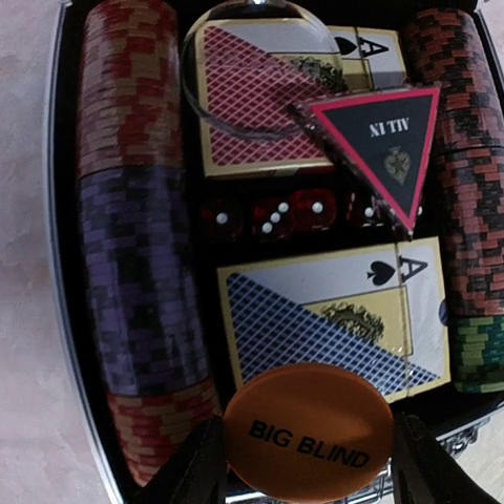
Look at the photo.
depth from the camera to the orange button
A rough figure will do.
About 9cm.
